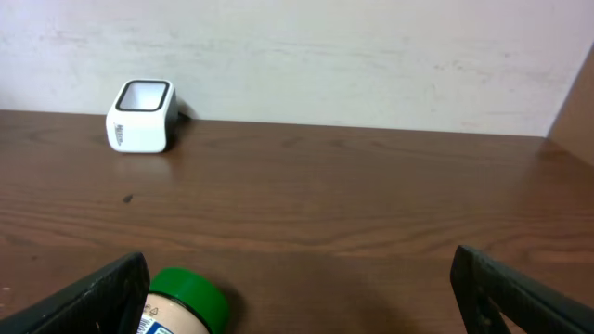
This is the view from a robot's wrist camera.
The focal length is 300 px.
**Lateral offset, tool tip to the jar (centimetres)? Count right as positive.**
-7.0

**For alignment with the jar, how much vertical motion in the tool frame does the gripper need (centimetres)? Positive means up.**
-9.4

